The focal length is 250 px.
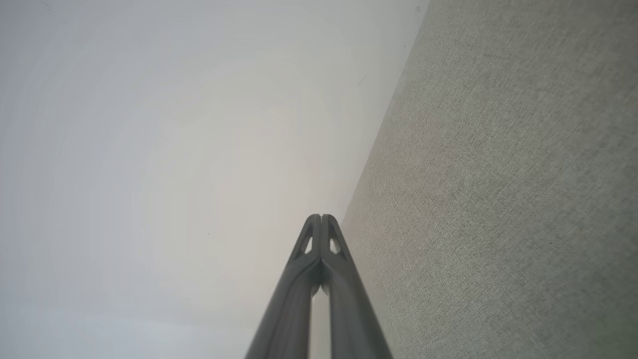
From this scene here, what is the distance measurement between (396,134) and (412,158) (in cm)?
6.3

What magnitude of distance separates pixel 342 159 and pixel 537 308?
0.486 m

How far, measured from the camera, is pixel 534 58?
0.468ft

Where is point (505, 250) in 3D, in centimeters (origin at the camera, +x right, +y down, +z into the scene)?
(11.1, 4.3, 14.4)

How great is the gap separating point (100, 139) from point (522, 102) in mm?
607

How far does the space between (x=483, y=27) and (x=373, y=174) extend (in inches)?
8.55

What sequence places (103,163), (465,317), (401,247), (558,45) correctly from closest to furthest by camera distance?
(558,45)
(465,317)
(401,247)
(103,163)

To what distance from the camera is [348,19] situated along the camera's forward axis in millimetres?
453

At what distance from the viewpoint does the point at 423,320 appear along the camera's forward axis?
204mm

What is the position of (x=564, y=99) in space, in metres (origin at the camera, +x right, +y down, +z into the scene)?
(0.128, -0.041, 0.123)

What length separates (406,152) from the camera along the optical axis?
0.273 m

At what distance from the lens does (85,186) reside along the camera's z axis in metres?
0.494

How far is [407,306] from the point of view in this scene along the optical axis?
226 mm

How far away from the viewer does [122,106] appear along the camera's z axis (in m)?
0.427

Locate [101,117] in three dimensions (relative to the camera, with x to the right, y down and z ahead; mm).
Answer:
(-384, -108, 429)

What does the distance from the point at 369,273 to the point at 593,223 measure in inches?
9.41

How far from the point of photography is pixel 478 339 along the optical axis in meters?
0.152

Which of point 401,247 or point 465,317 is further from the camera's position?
point 401,247

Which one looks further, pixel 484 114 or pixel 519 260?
pixel 484 114

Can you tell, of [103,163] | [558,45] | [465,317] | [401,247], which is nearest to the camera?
[558,45]

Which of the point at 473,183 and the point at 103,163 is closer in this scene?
the point at 473,183

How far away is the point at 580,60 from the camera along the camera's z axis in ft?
0.386

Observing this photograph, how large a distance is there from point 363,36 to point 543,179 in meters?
0.435
